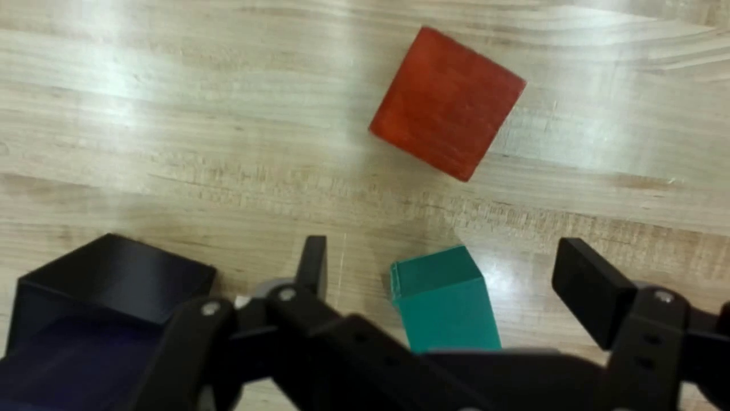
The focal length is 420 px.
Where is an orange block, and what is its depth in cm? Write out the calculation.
Location: (452, 96)
Edge pixels: (418, 157), (475, 52)
Span in the image = sqrt((475 - 418)**2 + (157 - 52)**2) = 119 px
Real span ~ 4.9 cm
Distance from the camera = focal length * real span / span in the image = 420 * 4.9 / 119 = 17.3 cm
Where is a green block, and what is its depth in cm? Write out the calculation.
Location: (442, 304)
Edge pixels: (401, 317), (487, 295)
Span in the image = sqrt((487 - 401)**2 + (317 - 295)**2) = 89 px
Real span ~ 4.2 cm
Distance from the camera = focal length * real span / span in the image = 420 * 4.2 / 89 = 19.8 cm
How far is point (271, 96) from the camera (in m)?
0.230
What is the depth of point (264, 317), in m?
0.110
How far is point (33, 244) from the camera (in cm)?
25.6
